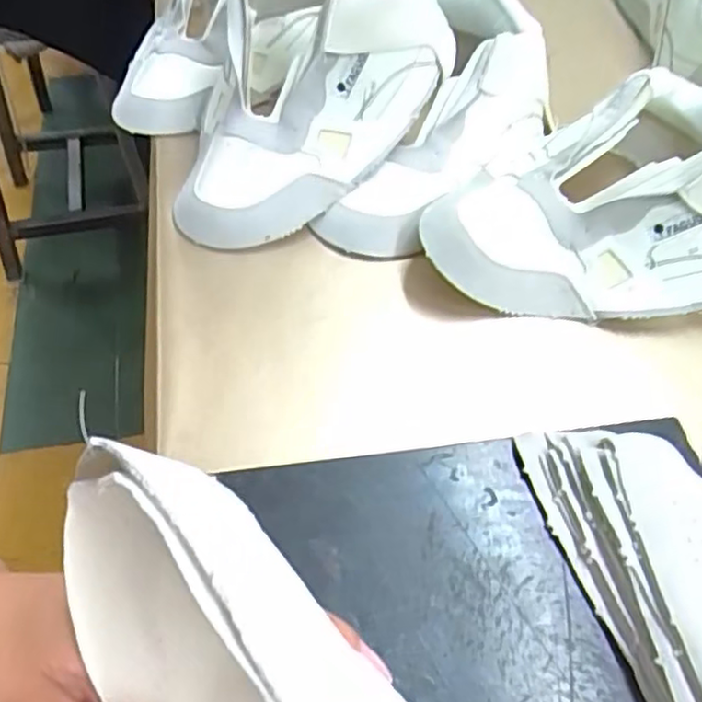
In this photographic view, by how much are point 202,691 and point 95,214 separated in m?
1.317

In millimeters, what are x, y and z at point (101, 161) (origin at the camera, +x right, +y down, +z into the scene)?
(-565, -428, 1559)

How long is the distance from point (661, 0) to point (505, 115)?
0.772 ft

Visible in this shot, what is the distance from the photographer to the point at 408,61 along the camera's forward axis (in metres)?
0.482

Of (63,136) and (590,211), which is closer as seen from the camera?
(590,211)

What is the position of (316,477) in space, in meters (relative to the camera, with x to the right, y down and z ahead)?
(-0.018, 0.067, 0.359)

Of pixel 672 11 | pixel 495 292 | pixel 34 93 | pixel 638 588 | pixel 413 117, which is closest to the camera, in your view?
pixel 638 588

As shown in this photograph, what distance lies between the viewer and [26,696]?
18.1cm

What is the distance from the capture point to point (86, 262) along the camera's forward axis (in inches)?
55.38

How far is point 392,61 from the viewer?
0.478 m

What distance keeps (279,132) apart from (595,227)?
220mm

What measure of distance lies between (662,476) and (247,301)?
27.3cm

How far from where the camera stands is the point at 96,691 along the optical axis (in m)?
0.190

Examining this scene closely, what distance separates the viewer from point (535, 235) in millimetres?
457

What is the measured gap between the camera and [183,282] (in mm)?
475

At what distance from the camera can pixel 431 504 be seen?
0.354 metres

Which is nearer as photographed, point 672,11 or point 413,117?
point 413,117

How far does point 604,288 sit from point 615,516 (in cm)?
18.3

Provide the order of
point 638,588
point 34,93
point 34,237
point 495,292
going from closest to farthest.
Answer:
1. point 638,588
2. point 495,292
3. point 34,237
4. point 34,93

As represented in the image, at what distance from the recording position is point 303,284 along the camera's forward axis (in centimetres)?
47.0

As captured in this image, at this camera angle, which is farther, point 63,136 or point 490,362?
point 63,136

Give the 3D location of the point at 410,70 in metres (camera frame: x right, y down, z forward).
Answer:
(0.041, -0.194, 0.487)
